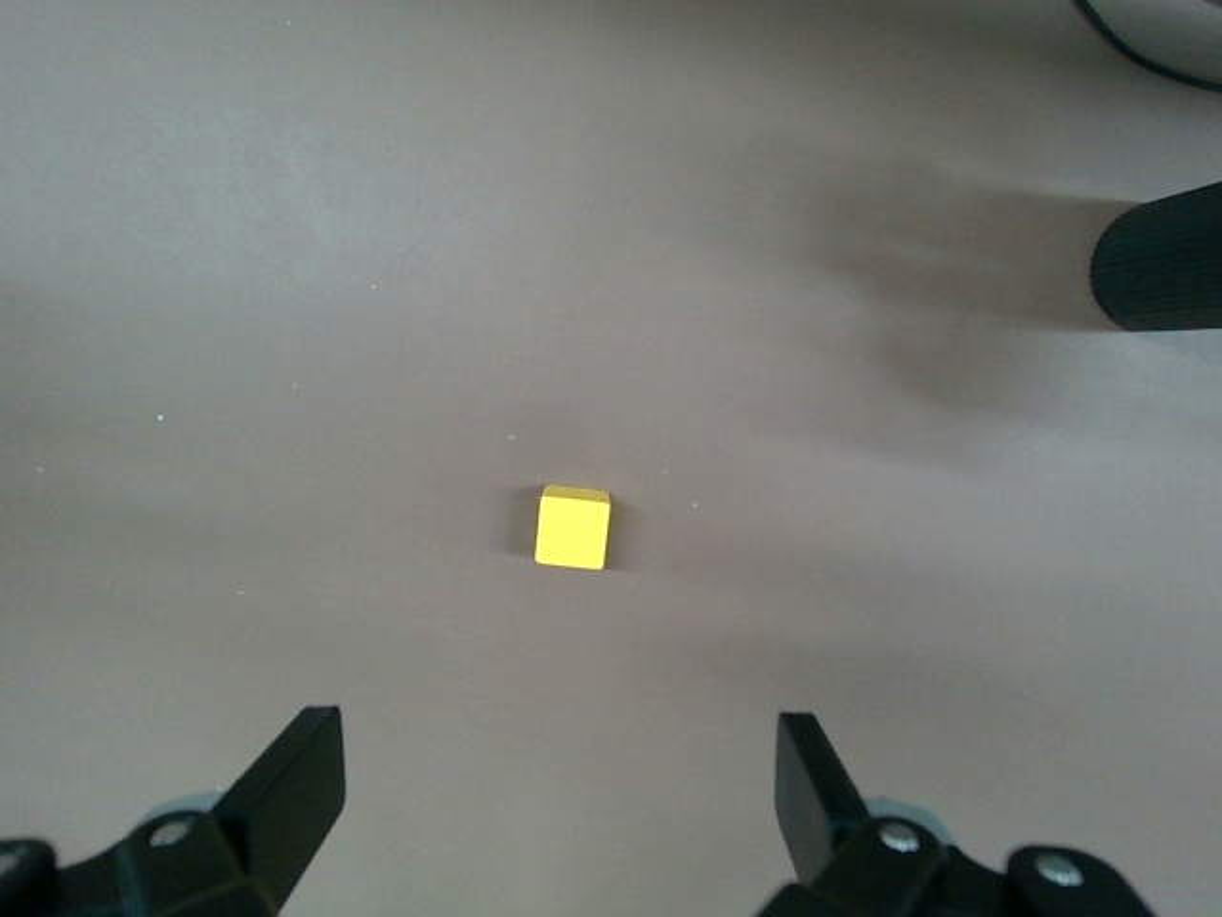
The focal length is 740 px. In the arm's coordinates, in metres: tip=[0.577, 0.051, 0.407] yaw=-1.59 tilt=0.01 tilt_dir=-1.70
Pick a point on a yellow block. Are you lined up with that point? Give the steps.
Yellow block: at (575, 514)
Where the gripper would land: (589, 476)
Error right in the image ≈ -0.010 m
Error up in the image ≈ -0.020 m
Image right, in the arm's axes = (cos(yaw), sin(yaw)) = (cos(-1.59), sin(-1.59)) = (-0.019, -1.000)
Image up, in the arm's axes = (-sin(yaw), cos(yaw)) = (1.000, -0.019)
Move = error right · image right + error up · image up = -0.010 · (-0.019, -1.000) + (-0.020) · (1.000, -0.019) = (-0.020, 0.010) m
Target = tip + move = (0.577, 0.051) + (-0.020, 0.010) = (0.557, 0.061) m
Length of the move = √((-0.020)² + 0.010²) = 0.022 m
Lined up (within 0.02 m)? 0.022 ≥ 0.02, so no
